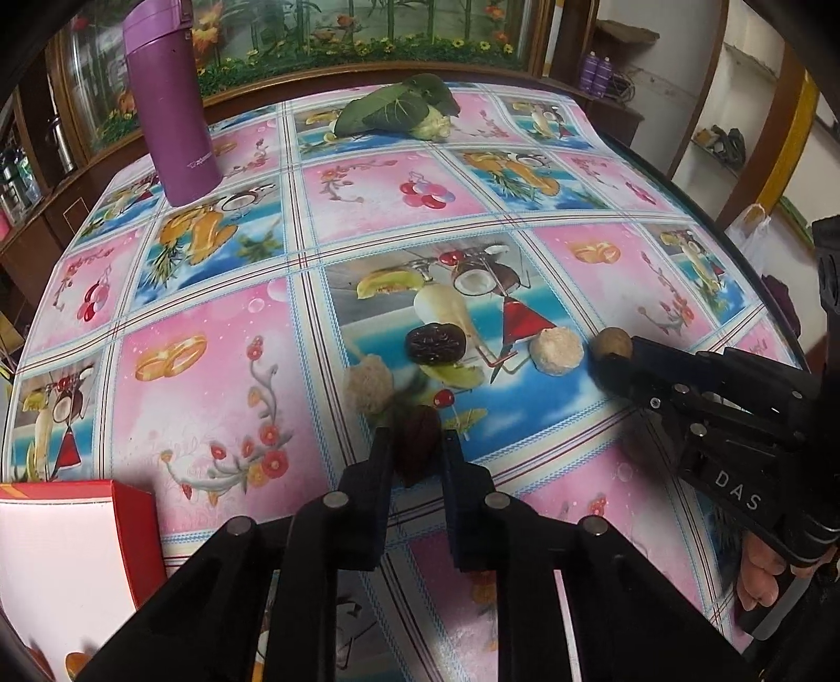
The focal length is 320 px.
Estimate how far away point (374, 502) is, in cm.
8.1
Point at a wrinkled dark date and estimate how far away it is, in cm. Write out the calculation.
Location: (430, 344)
Edge pixels: (405, 343), (465, 343)
Span in pixels = 465 - 405 = 60 px
True span ~ 2.6 cm
Depth = focal length * true span / span in pixels = 320 * 2.6 / 60 = 13.9 cm
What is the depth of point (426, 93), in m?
0.257
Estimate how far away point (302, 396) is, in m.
0.138
